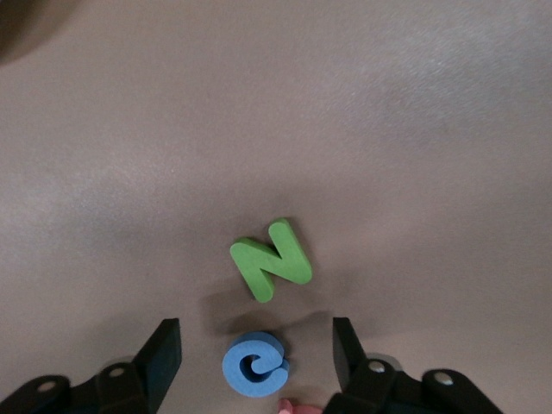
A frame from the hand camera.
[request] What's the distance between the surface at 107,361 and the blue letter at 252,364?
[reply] 0.080 meters
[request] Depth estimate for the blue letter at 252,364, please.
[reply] 0.164 meters
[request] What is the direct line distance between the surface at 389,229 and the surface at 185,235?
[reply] 0.097 meters
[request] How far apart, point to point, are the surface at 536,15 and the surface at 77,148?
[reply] 0.210 meters
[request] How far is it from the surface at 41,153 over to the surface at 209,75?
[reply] 0.091 meters
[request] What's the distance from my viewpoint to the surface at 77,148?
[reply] 0.159 meters
